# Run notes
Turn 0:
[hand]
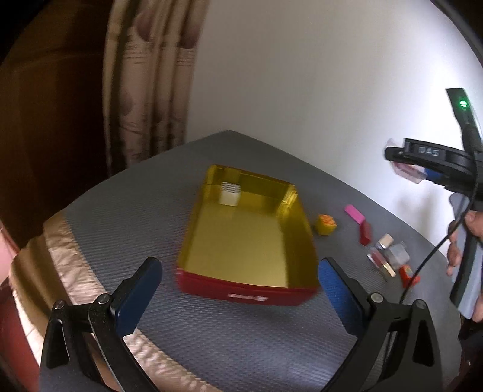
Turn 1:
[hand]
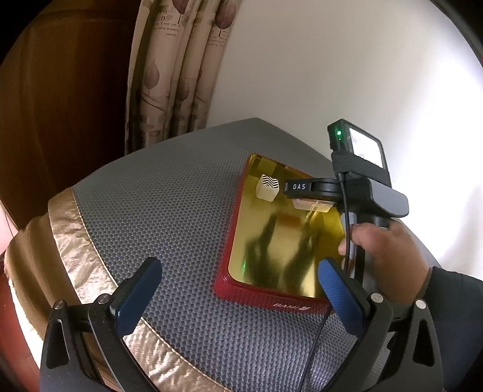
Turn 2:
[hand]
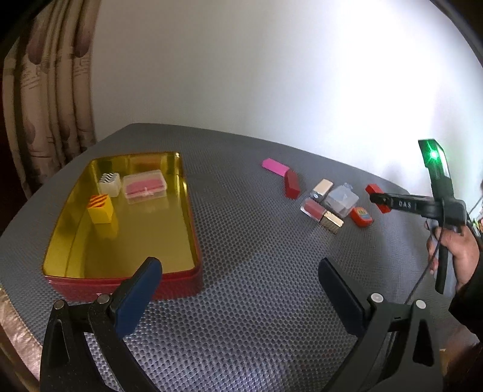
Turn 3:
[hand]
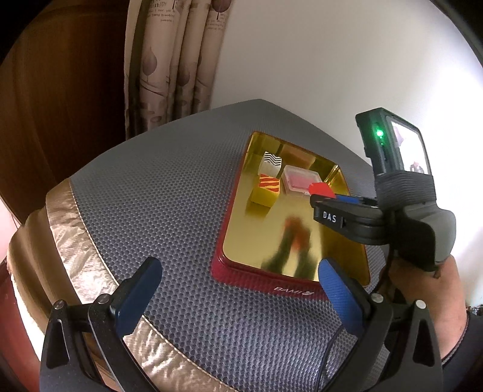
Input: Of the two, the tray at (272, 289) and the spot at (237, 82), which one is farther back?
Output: The spot at (237, 82) is more distant.
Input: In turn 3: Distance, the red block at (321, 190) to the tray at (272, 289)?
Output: 0.153m or so.
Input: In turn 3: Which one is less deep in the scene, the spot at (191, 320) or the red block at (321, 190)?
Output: the spot at (191, 320)
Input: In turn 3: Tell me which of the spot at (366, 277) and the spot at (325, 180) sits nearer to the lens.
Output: That's the spot at (366, 277).
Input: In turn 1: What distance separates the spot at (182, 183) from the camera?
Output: Its depth is about 0.297m.
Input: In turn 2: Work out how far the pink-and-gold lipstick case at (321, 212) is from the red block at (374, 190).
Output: Straight line: 0.112m.
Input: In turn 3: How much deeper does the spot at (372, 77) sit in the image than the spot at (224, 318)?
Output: Depth difference is 0.204m.
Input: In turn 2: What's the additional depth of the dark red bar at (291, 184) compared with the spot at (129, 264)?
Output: Roughly 0.176m.
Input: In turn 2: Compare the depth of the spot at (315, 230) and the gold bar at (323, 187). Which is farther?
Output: The gold bar at (323, 187) lies farther out.
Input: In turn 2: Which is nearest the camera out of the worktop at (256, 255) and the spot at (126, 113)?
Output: The worktop at (256, 255), I think.
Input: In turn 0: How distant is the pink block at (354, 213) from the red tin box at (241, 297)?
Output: ~0.413m
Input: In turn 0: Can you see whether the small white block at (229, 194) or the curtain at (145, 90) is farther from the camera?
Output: The curtain, it's more distant.
